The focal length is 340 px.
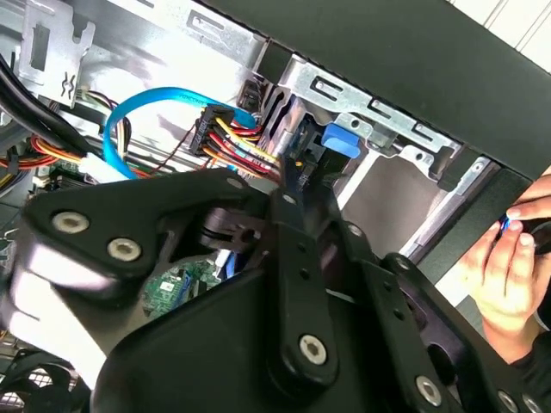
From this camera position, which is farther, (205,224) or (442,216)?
(442,216)

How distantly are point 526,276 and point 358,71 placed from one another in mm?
337

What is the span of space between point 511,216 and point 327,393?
0.369m

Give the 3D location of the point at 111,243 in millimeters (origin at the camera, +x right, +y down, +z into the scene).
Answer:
(-33, 8, 68)

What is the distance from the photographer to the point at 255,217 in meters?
0.111

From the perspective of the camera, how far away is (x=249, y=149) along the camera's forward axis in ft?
0.489

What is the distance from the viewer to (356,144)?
0.147 meters

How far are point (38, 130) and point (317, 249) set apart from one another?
6.81 inches

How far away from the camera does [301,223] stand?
110 millimetres

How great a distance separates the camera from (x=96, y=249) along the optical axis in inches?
2.56

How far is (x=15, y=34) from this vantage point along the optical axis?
242 mm

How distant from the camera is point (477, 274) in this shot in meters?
0.377

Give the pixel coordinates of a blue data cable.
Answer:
(141, 99)

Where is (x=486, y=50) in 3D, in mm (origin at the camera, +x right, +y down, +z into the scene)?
(74, -54, 118)

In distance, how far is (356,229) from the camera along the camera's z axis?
12.8cm

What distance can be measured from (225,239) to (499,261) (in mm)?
355

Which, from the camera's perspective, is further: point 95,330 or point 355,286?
point 355,286

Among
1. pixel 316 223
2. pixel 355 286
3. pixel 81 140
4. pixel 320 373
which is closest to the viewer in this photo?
pixel 320 373
